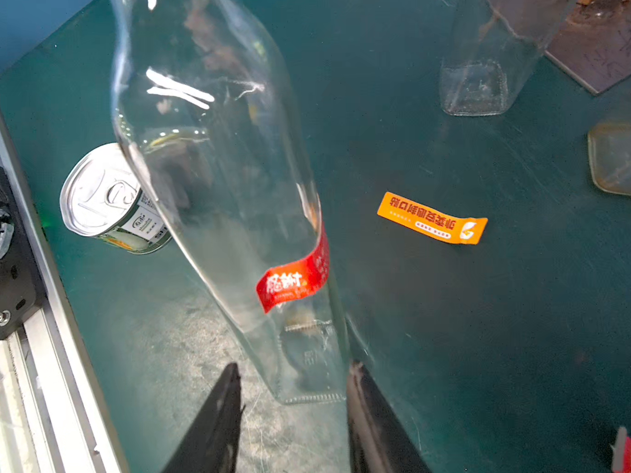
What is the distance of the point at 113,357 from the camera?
26.6 cm

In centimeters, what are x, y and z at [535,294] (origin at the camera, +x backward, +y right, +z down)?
(-23.4, 15.0, 3.6)

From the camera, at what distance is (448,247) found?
25.1 centimetres

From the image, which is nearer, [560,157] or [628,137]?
[628,137]

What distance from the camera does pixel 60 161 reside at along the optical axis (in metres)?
0.34

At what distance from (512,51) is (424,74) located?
3.62 inches

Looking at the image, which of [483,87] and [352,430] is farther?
[483,87]

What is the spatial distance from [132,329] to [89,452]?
0.09 meters

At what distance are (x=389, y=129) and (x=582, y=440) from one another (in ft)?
0.77

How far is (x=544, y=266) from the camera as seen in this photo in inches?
9.38

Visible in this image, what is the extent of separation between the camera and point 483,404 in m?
0.22

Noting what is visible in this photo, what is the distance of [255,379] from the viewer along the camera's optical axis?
0.24 metres

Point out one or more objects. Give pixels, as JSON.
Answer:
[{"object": "clear glass bottle", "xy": [208, 140]}, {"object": "red label", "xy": [292, 279]}]

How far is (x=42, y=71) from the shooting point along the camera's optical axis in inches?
15.69

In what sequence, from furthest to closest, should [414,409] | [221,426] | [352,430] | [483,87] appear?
[483,87]
[414,409]
[352,430]
[221,426]

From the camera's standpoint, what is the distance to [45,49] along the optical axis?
414 millimetres

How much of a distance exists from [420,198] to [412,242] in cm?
3.7

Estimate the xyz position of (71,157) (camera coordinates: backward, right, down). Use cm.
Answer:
(-34.2, -29.6, -9.0)
